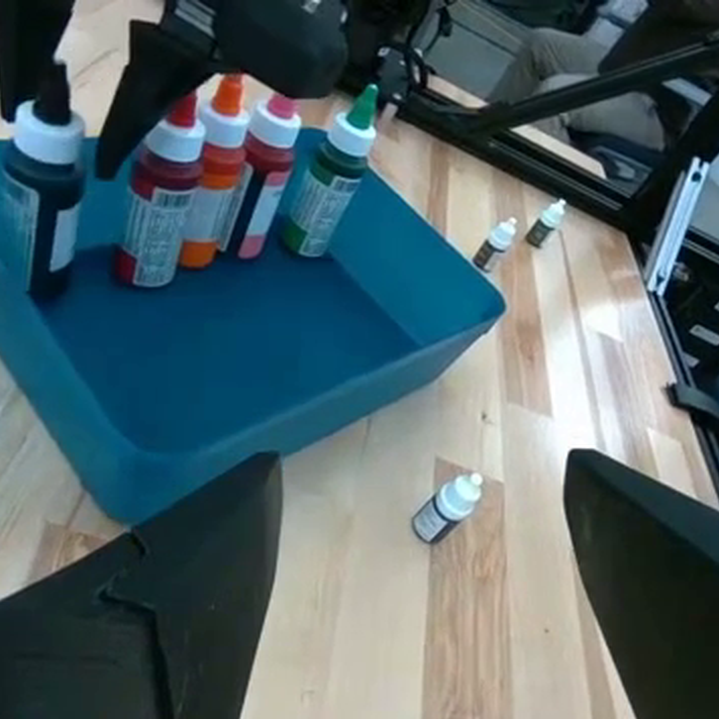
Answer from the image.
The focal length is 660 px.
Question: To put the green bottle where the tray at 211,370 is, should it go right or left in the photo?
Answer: left

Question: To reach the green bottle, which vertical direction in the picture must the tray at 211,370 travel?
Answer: up

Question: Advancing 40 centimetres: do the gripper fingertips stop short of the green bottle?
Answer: No

